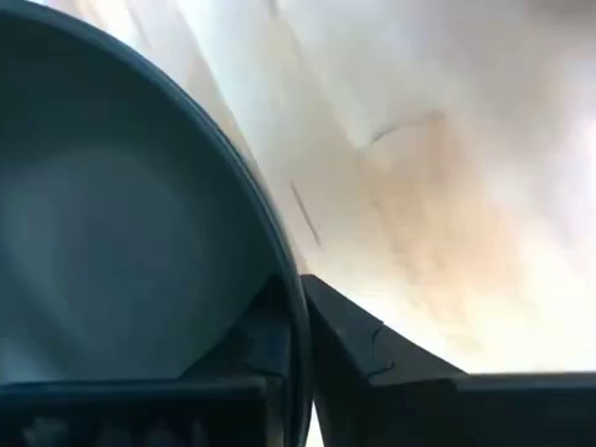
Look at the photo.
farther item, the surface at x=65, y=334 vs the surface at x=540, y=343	The surface at x=540, y=343.
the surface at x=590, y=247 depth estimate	17.1 cm.
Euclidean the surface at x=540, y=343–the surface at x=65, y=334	18.9 cm.
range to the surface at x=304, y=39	19.2 cm.
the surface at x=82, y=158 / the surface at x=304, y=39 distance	12.1 cm.
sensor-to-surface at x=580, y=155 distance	16.8 cm.
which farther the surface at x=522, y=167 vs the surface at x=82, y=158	The surface at x=522, y=167.
